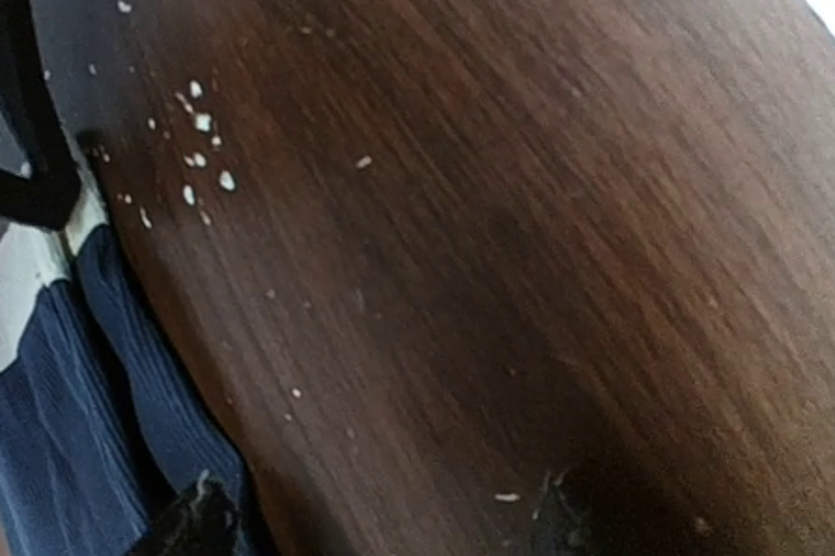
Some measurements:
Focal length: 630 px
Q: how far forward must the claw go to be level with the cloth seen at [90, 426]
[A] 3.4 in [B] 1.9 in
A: [B] 1.9 in
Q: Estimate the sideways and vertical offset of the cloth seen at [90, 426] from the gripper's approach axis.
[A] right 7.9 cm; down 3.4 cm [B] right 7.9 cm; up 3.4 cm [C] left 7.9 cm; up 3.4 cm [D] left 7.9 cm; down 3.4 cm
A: [D] left 7.9 cm; down 3.4 cm
